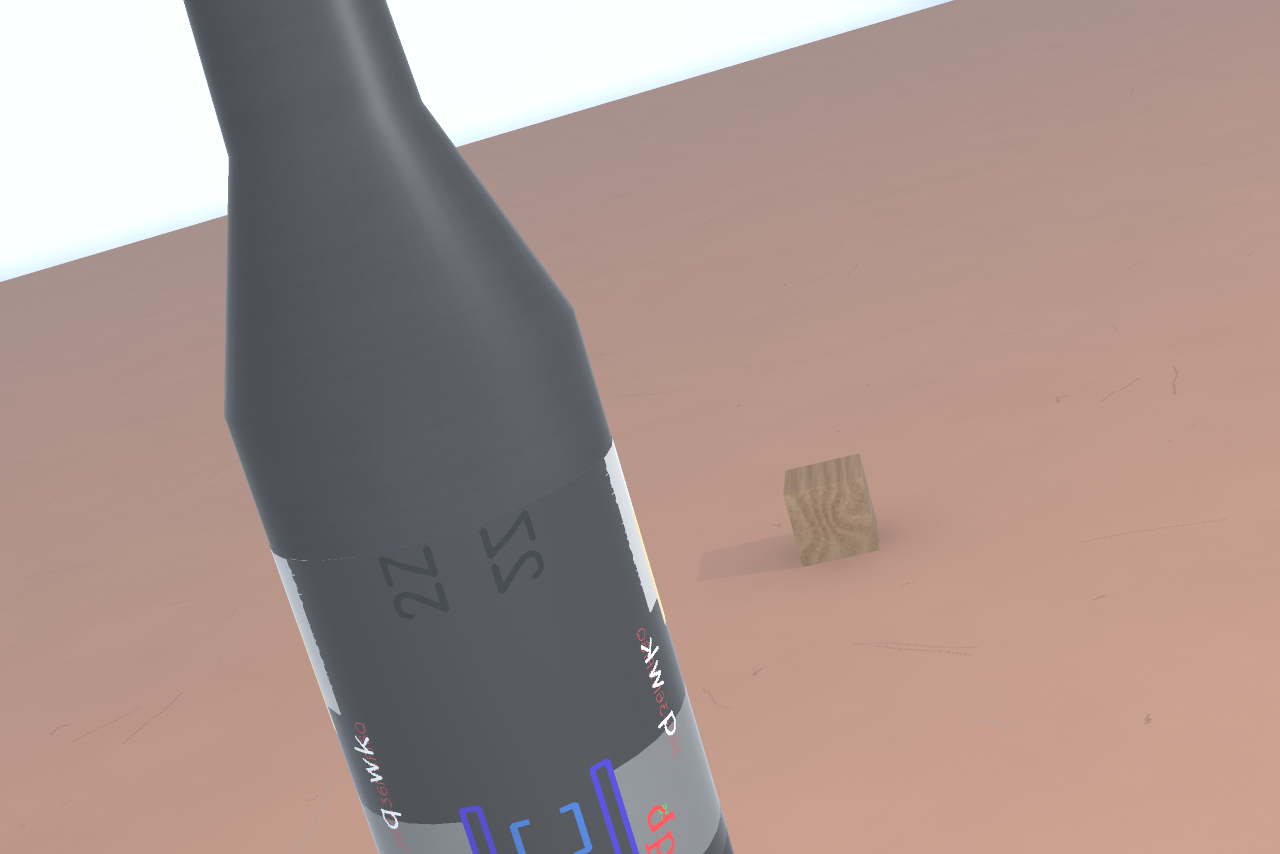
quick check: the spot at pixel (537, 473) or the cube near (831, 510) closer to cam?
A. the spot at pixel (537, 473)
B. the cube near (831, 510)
A.

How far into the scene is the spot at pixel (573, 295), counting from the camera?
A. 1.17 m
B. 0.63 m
A.

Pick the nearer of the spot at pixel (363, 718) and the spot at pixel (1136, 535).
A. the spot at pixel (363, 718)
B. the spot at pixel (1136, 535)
A.

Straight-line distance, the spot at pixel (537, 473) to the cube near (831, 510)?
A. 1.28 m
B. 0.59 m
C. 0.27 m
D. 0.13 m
C.

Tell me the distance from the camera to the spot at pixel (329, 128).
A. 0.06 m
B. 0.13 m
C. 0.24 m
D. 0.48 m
C.

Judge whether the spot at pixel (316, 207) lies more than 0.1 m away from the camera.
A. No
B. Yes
B.

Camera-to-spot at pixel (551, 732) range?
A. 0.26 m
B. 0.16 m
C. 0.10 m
A.

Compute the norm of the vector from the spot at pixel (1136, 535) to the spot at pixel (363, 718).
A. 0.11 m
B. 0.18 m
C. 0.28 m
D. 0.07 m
C.

